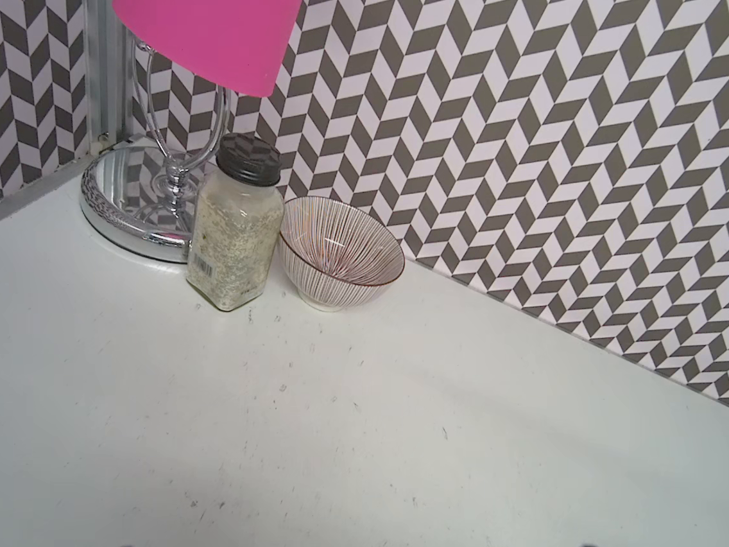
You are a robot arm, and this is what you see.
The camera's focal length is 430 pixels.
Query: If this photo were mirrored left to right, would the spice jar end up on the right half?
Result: yes
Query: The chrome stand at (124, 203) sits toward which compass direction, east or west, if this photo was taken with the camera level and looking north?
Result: west
